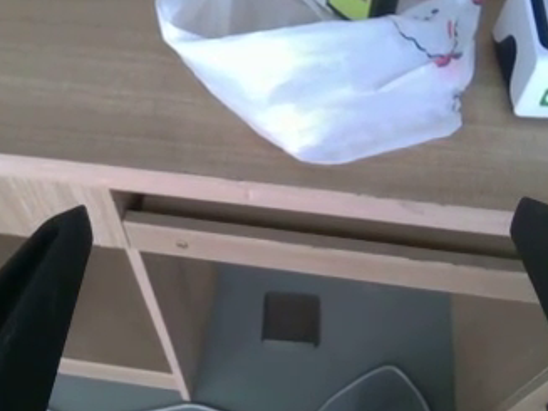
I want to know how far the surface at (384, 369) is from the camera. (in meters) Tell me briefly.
The range from the camera to the surface at (384, 369) is 1.053 m.
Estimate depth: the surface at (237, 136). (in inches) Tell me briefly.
Seen from the camera, the surface at (237, 136) lies at a depth of 17.5 in.
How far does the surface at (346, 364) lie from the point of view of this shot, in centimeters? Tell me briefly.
Measured from the camera, the surface at (346, 364) is 105.8 cm away.
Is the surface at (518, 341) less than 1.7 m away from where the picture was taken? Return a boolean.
true
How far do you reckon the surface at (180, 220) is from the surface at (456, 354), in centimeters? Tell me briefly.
Measured in 3D, the distance from the surface at (180, 220) to the surface at (456, 354) is 74.7 cm.
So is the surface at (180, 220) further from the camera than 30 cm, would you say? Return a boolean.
true
